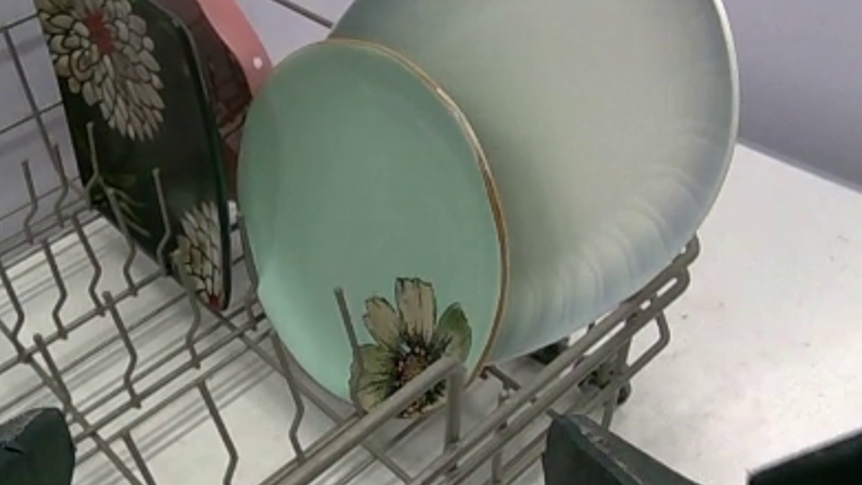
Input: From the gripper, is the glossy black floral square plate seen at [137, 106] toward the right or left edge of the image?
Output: left
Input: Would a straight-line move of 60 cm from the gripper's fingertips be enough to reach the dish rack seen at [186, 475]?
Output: yes
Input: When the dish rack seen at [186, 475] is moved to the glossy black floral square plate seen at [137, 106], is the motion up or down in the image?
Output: up
